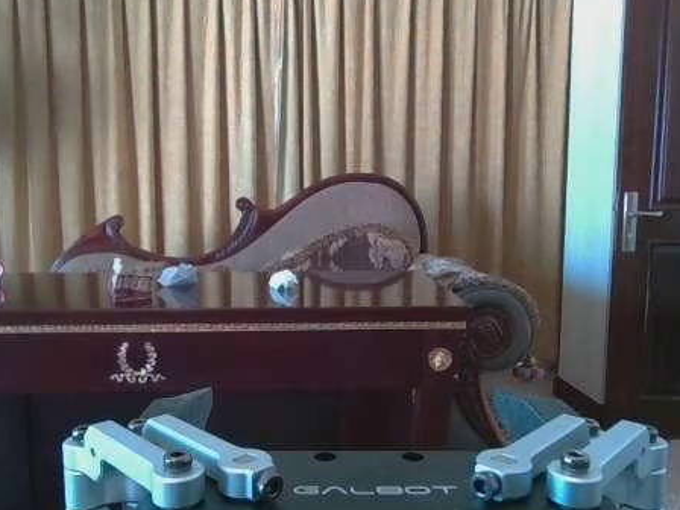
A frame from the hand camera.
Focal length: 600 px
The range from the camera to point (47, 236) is 311.0 centimetres.
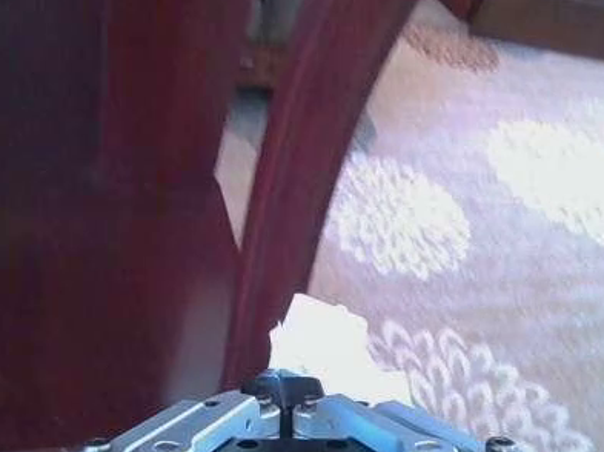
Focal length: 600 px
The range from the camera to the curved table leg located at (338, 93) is 46.3 centimetres.
